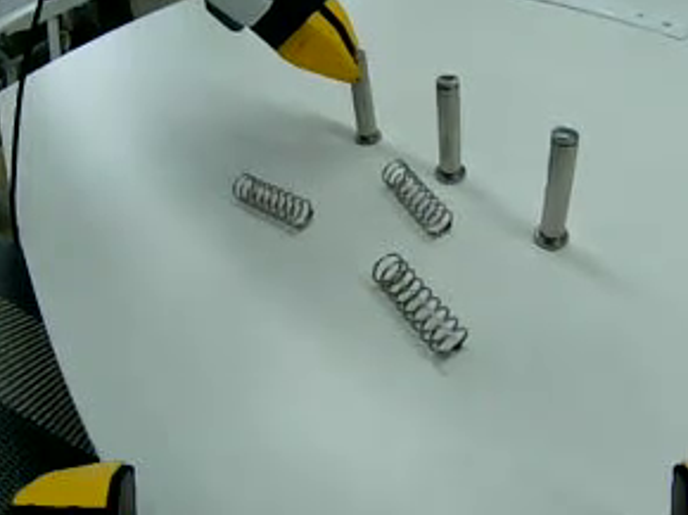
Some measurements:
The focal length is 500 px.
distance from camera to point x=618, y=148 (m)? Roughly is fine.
Approximately 0.27 m

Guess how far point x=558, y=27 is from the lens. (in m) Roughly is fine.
Approximately 0.44 m

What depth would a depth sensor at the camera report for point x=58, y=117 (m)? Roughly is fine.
Approximately 0.47 m

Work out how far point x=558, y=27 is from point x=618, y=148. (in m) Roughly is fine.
Approximately 0.24 m

